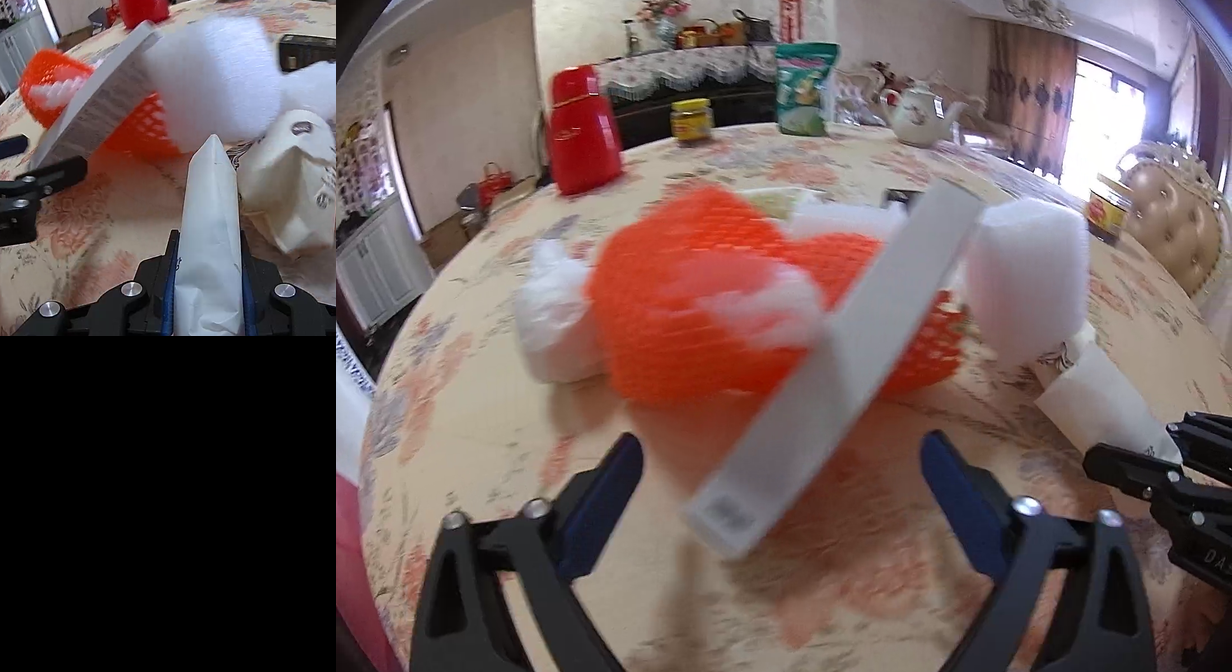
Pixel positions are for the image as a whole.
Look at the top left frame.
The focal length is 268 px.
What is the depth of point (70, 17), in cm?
329.0
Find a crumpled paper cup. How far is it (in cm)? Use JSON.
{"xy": [294, 186], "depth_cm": 11.6}
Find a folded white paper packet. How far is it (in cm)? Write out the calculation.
Position in the image: (210, 234)
Edge pixels: (178, 248), (240, 248)
Span in pixels = 240 - 178 = 62 px
Physical span ≈ 2.2 cm
Depth = focal length × physical span / span in pixels = 268 × 2.2 / 62 = 9.5 cm
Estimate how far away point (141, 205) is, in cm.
18.9
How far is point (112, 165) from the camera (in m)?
0.23
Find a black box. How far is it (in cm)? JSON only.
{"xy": [312, 52], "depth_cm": 26.6}
